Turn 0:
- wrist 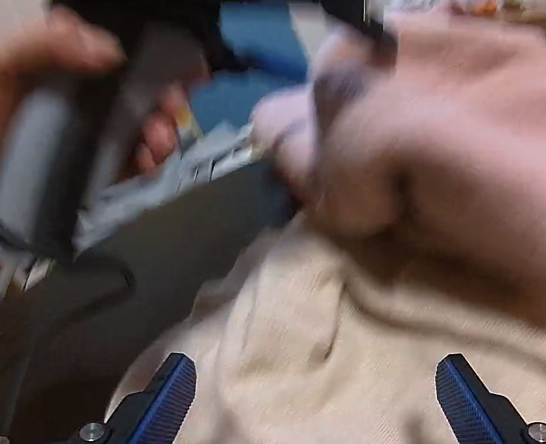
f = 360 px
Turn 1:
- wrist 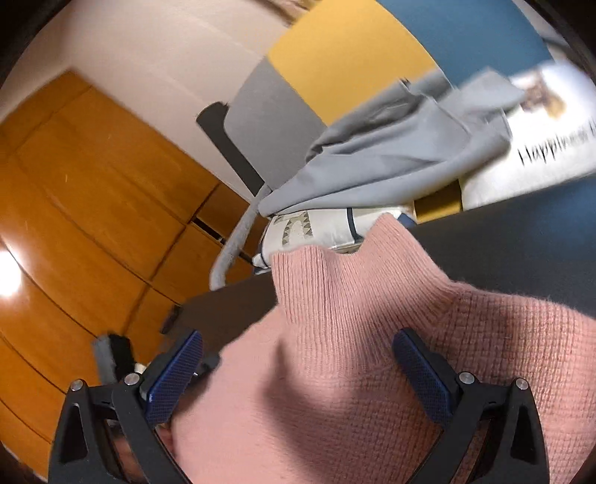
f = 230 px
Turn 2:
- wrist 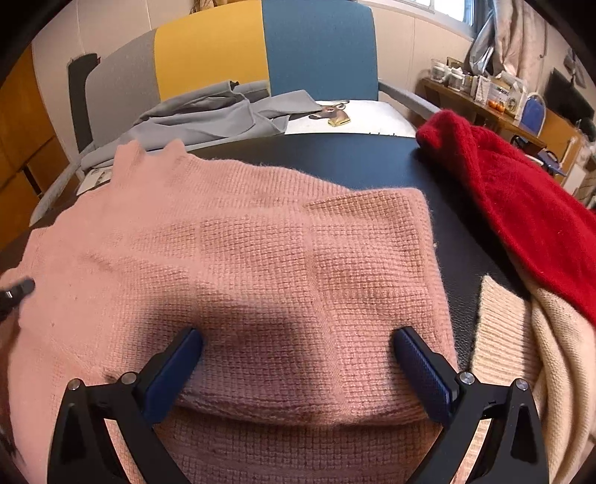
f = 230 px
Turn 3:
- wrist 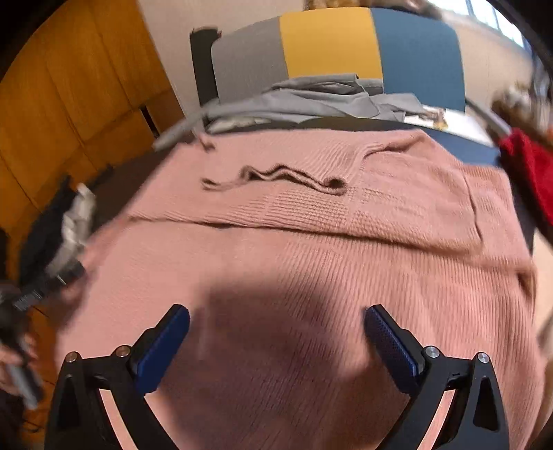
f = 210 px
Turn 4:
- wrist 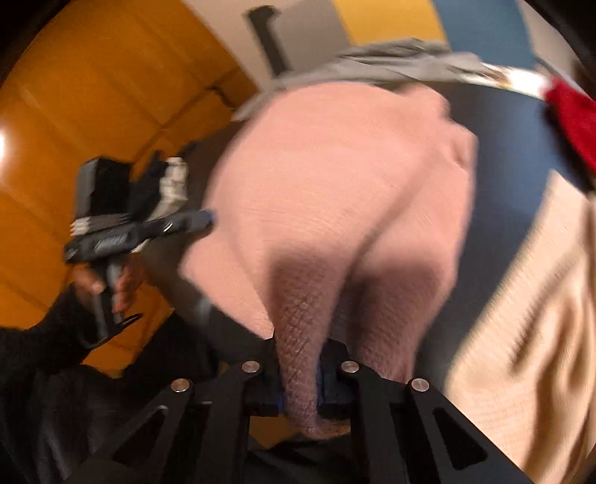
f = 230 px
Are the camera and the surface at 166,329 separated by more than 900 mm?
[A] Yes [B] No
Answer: B
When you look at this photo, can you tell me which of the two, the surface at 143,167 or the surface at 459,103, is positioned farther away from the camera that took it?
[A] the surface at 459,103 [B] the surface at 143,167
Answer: B
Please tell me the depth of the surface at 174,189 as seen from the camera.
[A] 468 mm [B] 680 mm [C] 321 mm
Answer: A
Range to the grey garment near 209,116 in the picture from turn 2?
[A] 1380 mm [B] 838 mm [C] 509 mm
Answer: C
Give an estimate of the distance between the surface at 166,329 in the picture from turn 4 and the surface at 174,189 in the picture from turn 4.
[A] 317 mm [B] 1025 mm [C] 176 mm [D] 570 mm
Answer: A
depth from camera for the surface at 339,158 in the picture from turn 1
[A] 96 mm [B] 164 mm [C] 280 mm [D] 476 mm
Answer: D
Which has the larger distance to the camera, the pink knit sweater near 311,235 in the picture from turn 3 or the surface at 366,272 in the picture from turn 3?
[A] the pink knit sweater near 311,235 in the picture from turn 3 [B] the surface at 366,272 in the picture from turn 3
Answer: A
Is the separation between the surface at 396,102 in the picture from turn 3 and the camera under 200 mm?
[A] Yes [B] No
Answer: B
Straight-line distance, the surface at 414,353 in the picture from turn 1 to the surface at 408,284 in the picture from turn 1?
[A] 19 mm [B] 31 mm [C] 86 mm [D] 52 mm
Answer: D
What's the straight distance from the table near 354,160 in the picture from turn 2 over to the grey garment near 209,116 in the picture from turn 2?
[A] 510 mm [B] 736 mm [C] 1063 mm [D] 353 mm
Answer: A
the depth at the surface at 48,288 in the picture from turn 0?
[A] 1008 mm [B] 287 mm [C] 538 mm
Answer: C
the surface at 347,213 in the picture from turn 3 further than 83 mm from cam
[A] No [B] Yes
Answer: B
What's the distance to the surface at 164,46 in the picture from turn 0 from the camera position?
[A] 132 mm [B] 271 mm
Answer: A
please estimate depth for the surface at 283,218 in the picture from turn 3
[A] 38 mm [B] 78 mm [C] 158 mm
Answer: C
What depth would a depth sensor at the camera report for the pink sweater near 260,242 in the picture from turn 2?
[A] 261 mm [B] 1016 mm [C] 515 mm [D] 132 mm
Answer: D
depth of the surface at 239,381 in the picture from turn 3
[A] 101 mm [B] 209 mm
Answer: A
